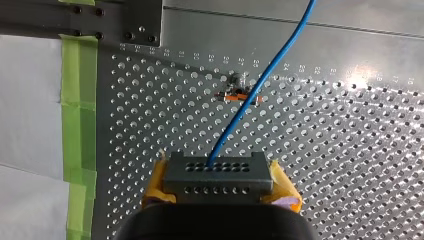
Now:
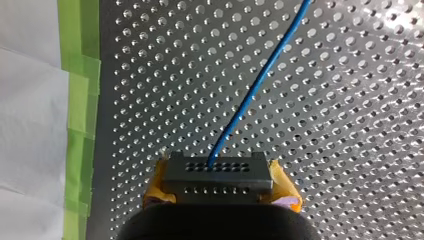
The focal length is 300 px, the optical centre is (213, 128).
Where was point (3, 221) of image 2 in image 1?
out of view
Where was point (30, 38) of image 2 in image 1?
[37, 158]
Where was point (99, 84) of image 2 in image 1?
[95, 190]
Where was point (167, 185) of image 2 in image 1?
on the gripper
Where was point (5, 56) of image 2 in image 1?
[14, 173]
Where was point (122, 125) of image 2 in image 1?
[114, 222]
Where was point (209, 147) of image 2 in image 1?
hidden
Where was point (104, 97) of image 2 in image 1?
[99, 200]
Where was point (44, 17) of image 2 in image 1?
[50, 142]
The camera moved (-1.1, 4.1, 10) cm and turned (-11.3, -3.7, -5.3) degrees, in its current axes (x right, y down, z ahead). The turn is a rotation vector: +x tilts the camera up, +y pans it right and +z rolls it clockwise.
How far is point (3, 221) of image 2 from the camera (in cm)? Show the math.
In image 1: out of view, so can't triangulate
Estimated depth ≈ 53.2 cm
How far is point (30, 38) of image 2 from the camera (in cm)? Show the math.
In image 1: (37, 158)
Lens distortion: small
Corrected for the turn = (37, 158) rotated by (11.3, 3.7, 5.3) degrees = (62, 84)
Shift in y = 84 − 38 = 46 px
Pixels from centre = 84 − 128 = -44 px
Depth = (focal length × move down − pixels from centre × move ahead) ÷ shift = (300 × 4.1 − (-44) × 10) ÷ 46 = (1230 − (-440)) ÷ 46 = 1670 ÷ 46 = 36.3 cm
